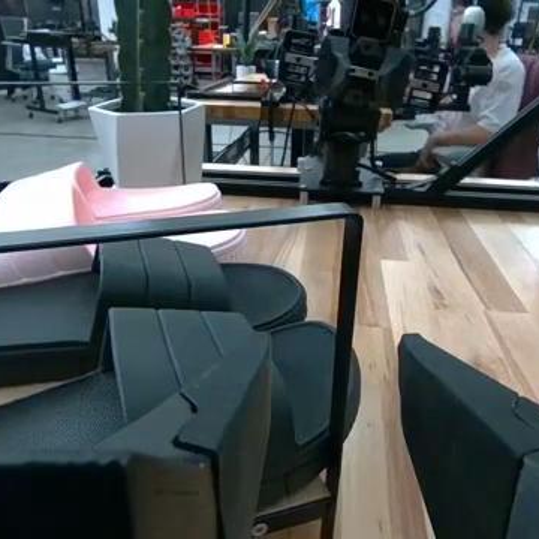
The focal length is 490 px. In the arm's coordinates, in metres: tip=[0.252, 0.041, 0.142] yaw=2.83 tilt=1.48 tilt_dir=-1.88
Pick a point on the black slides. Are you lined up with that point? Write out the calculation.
Black slides: at (86, 324)
Spot straight below the gripper: below the image
Offset right in the image ≈ -0.136 m
Offset up in the image ≈ 0.157 m
Image right, in the arm's axes = (cos(yaw), sin(yaw)) = (cos(2.83), sin(2.83)) = (-0.952, 0.307)
Image up, in the arm's axes = (-sin(yaw), cos(yaw)) = (-0.307, -0.952)
Move = offset right × image right + offset up × image up = -0.136 × (-0.952, 0.307) + 0.157 × (-0.307, -0.952) = (0.081, -0.191) m
Target = tip + move = (0.252, 0.041) + (0.081, -0.191) = (0.333, -0.150) m
Length of the move = √(0.081² + (-0.191)²) = 0.207 m
Lined up (within 0.02 m)? 0.207 ≥ 0.02, so no
